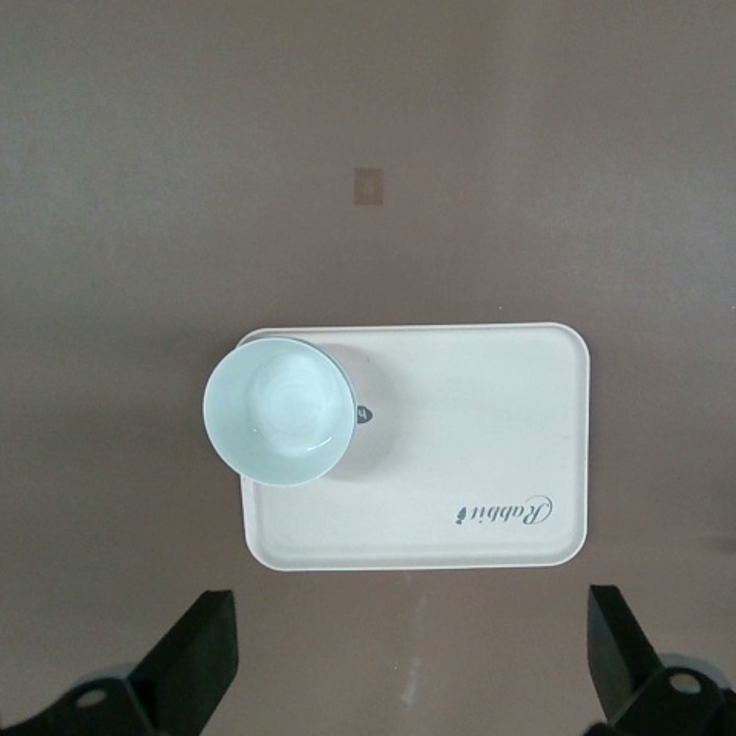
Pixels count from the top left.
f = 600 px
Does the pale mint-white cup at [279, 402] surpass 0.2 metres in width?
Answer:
No.
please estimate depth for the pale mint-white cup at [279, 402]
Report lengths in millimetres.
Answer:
504 millimetres.
